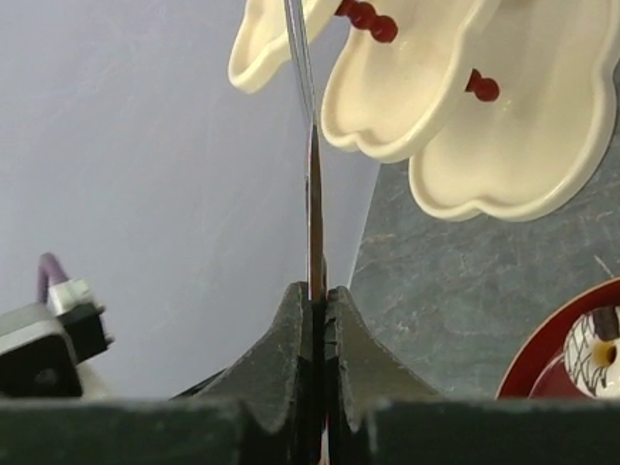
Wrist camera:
Camera distance of point column 477, row 326 in cm?
Approx. 52.0 cm.
Camera distance of point column 273, row 245 in cm?
Approx. 75.2 cm.
Camera distance of point column 152, row 10 in cm?
Approx. 66.7 cm.
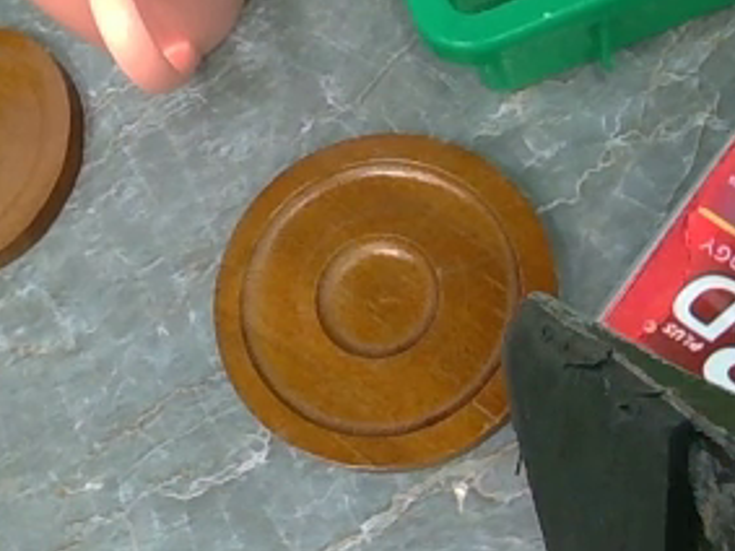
Camera distance of point column 125, row 139 in cm?
Approx. 38.0 cm.
Camera distance of point column 684, row 380 in cm?
Approx. 11.5 cm.
Camera distance of point column 201, row 6 in cm?
Approx. 34.8 cm.
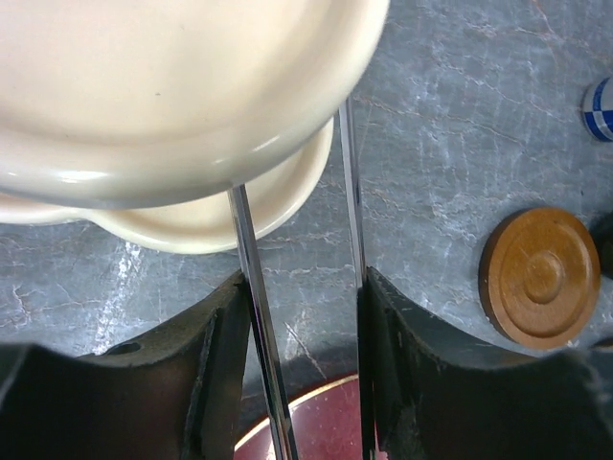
Camera distance of point column 219, row 113 in cm?
Approx. 8.6 cm.
Camera distance of point column 31, row 293 in cm?
Approx. 20.2 cm.
Camera distance of point column 179, row 304 in cm?
Approx. 22.3 cm.
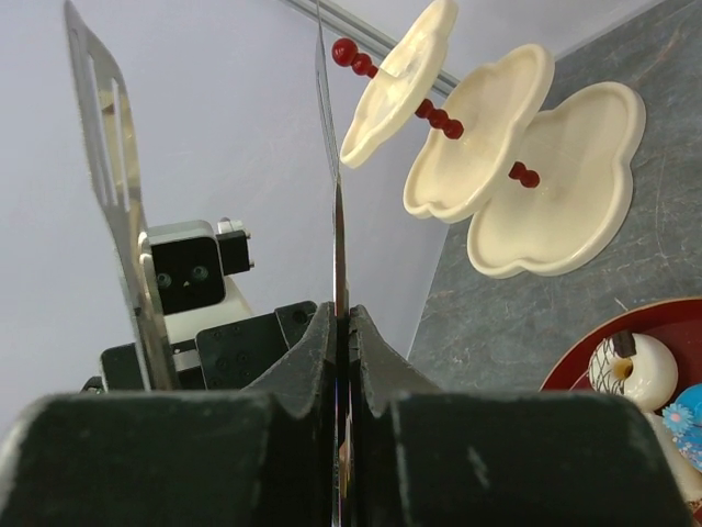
Camera distance of point column 624, row 48 in cm?
Approx. 53.2 cm.
Camera distance of point column 440, row 206 in cm?
Approx. 50.6 cm.
Camera distance of point column 355, row 271 in cm?
Approx. 76.7 cm.
